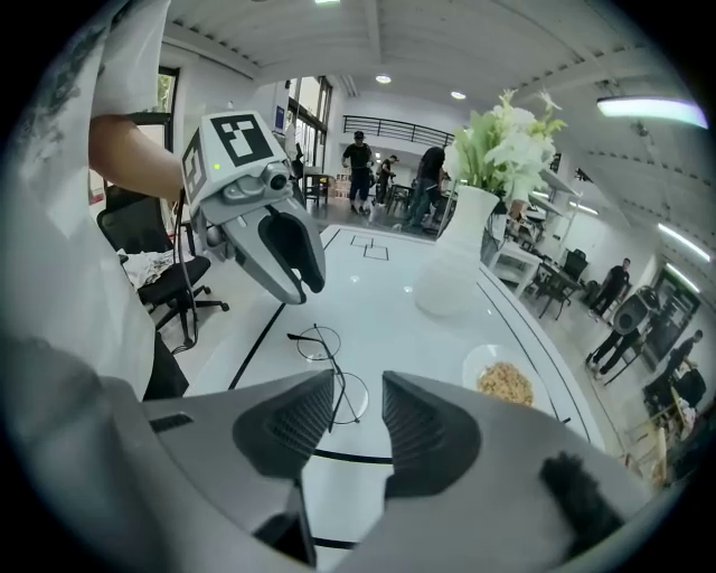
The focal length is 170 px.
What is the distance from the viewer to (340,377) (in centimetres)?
17.5

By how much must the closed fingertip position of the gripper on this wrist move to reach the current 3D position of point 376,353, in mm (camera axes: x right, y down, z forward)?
(25, 32, 102)

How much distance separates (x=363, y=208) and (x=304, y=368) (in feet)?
12.039

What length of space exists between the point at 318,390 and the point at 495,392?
0.212 m

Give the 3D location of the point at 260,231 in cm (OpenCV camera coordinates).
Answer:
(-9.8, -5.4, 14.1)

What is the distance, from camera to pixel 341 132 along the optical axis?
367.4 cm

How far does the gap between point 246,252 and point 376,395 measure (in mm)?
191

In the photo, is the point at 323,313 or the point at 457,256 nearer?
the point at 457,256

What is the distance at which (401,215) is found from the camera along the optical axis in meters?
3.737

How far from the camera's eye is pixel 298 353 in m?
0.191

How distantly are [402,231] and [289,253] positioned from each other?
114.45 inches

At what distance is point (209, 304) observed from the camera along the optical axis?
3.365 feet

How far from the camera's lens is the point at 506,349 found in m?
0.216

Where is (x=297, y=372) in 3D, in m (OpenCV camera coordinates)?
(-0.074, 0.095, 0.171)

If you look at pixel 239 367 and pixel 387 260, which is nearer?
pixel 239 367

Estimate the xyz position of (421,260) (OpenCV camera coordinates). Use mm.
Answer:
(175, -83, 480)

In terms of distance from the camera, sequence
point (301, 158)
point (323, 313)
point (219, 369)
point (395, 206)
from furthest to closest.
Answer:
point (395, 206) → point (301, 158) → point (323, 313) → point (219, 369)

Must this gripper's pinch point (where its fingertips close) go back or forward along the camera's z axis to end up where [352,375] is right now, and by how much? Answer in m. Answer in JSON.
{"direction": "forward", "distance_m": 0.073}

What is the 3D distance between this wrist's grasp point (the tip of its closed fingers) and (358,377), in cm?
8.7

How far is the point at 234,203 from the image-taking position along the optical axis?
118 mm

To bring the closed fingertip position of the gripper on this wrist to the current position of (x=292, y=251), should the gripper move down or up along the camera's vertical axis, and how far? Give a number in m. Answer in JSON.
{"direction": "up", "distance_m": 0.097}

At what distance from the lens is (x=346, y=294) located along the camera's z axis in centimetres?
29.8

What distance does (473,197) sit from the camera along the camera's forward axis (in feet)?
0.595

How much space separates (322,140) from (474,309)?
5666 millimetres

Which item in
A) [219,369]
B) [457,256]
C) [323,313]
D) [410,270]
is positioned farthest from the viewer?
[410,270]

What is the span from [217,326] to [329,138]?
5.332 metres
